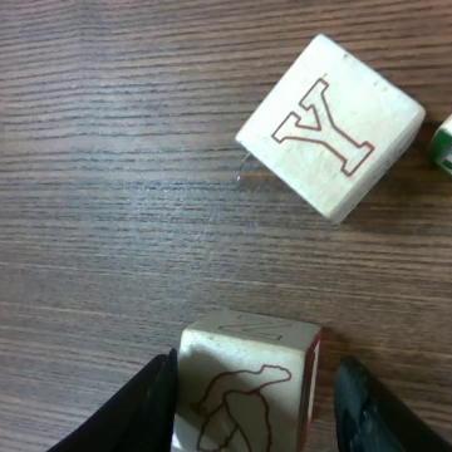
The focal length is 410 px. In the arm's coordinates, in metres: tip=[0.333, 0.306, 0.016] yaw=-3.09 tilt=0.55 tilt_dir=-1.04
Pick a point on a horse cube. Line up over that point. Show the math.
Horse cube: at (247, 352)
Where the gripper would land: (255, 374)
Gap right in the image ≈ -0.001 m
Gap up in the image ≈ 0.006 m
Image right, in the arm's axes = (cos(yaw), sin(yaw)) = (cos(-3.09), sin(-3.09)) = (-0.999, -0.052)
Image up, in the arm's axes = (-sin(yaw), cos(yaw)) = (0.052, -0.999)
Move = gap right · image right + gap up · image up = -0.001 · (-0.999, -0.052) + 0.006 · (0.052, -0.999) = (0.001, -0.006) m
New position = tip + move = (0.333, 0.306) + (0.001, -0.006) = (0.334, 0.300) m
Distance to move = √(0.001² + (-0.006)²) = 0.006 m
Lined up already (within 0.02 m)? 0.006 < 0.02, so yes
